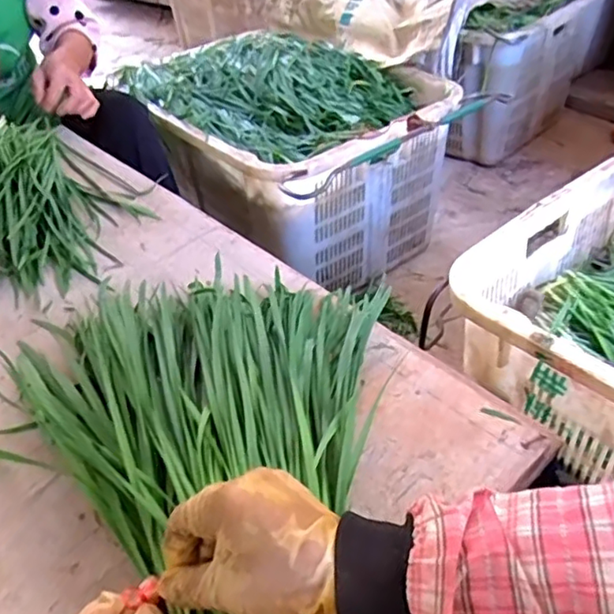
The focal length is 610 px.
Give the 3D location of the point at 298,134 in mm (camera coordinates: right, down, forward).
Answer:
(-15, -315, 1117)

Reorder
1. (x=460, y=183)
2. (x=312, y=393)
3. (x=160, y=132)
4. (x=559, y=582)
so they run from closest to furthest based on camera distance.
(x=559, y=582), (x=312, y=393), (x=160, y=132), (x=460, y=183)

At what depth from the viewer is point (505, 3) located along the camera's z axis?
56.77 inches

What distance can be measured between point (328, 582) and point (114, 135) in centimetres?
87.7

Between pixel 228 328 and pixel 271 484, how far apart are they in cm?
22.7

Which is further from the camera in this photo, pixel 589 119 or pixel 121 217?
pixel 589 119

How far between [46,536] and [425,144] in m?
0.894

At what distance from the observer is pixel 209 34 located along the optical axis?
202.9cm

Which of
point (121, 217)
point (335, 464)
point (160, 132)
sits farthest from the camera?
point (160, 132)

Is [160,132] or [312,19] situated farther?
[312,19]

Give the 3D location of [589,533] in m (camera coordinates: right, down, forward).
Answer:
(0.129, 0.103, 0.280)

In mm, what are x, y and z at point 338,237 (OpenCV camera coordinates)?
(57, -126, 1117)

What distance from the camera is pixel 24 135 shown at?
0.919 metres

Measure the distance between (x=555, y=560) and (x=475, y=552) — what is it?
0.114 ft

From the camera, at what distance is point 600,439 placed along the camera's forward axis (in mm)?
655

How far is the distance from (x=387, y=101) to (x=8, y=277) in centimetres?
77.5

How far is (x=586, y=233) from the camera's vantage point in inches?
35.67

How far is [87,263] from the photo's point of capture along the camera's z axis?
2.376 ft

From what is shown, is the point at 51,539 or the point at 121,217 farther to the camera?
the point at 121,217

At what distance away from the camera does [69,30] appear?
3.545 feet

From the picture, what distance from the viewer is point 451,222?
1.407 meters

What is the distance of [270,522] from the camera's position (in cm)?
31.5

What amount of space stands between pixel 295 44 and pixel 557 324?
862 mm
